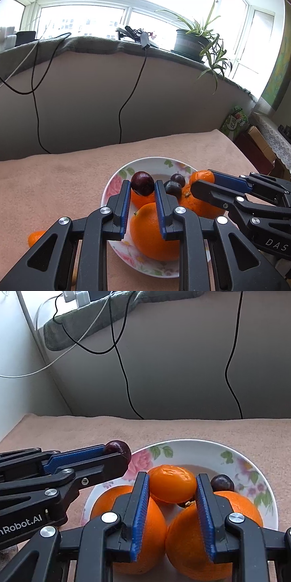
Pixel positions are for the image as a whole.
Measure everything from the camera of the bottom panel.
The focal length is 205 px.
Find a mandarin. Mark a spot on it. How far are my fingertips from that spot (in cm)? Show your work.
Where the fingertips would meet: pixel (171, 483), depth ≈ 12.9 cm
Mandarin: pixel (173, 485), depth ≈ 10.9 cm
Forward = object depth − fingertip depth = 10.9 − 12.9 = -2.0 cm
Right of the fingertips ≈ 0.1 cm
Down from the fingertips ≈ -0.5 cm
Straight-line distance = √(forward² + right² + down²) = √((-2.0)² + 0.1² + (-0.5)²) = 2.1 cm
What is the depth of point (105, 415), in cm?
55.9
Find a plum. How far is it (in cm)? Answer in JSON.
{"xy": [119, 450], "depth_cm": 15.4}
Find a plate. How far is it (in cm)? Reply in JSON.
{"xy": [265, 493], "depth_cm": 15.6}
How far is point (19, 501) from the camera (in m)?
0.076
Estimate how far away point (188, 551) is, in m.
0.105
